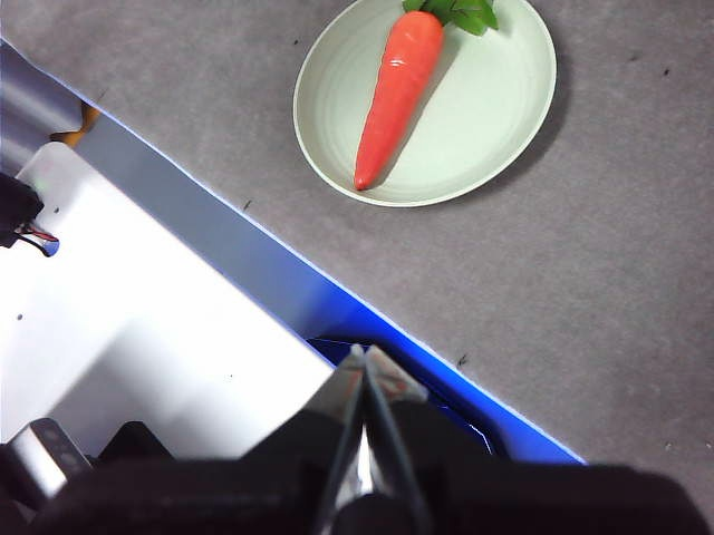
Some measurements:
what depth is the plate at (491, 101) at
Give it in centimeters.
~38 centimeters.

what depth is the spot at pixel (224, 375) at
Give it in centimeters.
~39 centimeters.

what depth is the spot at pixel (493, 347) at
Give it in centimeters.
~34 centimeters.

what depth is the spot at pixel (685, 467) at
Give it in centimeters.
~29 centimeters.

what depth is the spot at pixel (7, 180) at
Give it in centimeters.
~46 centimeters.

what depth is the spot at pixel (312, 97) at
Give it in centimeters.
~42 centimeters.

